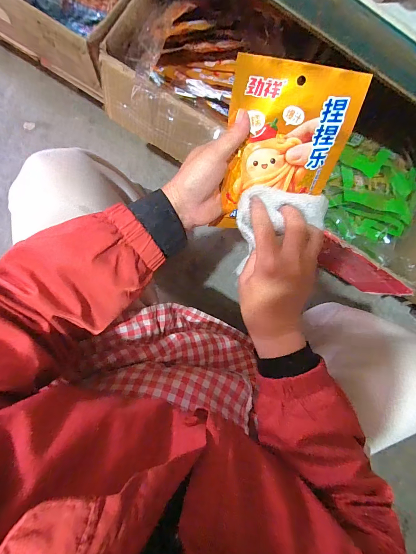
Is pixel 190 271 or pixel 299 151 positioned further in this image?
pixel 190 271

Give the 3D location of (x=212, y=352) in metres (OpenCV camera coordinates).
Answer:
(0.007, 0.101, 0.400)

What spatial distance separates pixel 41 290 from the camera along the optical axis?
255 mm

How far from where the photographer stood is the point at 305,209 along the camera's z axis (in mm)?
316

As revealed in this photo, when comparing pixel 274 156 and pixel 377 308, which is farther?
pixel 377 308

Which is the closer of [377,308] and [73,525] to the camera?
[73,525]

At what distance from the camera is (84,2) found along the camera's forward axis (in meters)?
0.51

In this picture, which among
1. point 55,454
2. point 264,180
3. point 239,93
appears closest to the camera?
point 55,454

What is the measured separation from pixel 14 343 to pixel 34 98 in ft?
2.41

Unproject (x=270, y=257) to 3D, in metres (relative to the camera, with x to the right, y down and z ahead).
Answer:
(0.059, -0.018, 0.278)

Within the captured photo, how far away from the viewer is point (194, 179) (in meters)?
0.28

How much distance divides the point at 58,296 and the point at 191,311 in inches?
9.32

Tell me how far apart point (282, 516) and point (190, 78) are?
1.846 feet

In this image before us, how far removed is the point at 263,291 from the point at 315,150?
0.501 feet

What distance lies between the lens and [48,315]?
25.7 cm

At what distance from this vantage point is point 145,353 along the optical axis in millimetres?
363

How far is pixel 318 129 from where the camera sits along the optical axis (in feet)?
0.94

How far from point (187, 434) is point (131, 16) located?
564 mm

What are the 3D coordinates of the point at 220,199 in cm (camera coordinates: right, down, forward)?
(1.3, -8.3, 31.7)

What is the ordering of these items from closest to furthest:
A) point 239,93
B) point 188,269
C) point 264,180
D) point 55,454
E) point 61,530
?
point 61,530, point 55,454, point 239,93, point 264,180, point 188,269

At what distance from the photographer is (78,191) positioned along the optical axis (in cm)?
30.6

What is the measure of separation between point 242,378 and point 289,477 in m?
0.12

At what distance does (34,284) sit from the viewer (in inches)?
10.00
